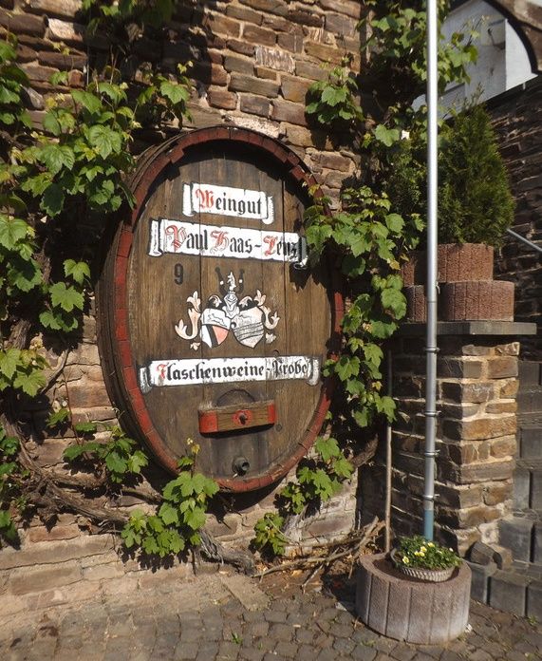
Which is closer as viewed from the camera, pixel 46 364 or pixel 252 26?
pixel 46 364

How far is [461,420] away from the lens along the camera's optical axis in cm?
322

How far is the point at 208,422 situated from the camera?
3.22 m

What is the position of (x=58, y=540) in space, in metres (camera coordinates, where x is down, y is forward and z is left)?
(1.16, 2.96, 1.18)

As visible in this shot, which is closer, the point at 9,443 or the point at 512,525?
the point at 9,443

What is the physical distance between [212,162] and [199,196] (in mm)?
234

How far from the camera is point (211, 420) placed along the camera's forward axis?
3.22 metres

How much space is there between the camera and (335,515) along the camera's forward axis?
3.85 metres

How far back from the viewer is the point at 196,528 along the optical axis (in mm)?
3074

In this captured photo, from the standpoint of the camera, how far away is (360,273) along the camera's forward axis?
3.53m

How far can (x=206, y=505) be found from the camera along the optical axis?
316 centimetres

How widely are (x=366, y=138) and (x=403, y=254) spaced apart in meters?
0.88

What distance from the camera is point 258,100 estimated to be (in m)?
3.47

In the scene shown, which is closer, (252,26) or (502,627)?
(502,627)

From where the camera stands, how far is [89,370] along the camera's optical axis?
3033 millimetres

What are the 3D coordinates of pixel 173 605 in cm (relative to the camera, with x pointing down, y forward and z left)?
(155, 301, 55)

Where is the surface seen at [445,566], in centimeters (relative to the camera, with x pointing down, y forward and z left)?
(122, 277, -90)

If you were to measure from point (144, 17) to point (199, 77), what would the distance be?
1.60 feet

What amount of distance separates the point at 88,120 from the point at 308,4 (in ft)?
6.13

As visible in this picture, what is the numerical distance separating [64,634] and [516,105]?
6.02 metres

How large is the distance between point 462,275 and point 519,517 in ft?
5.13
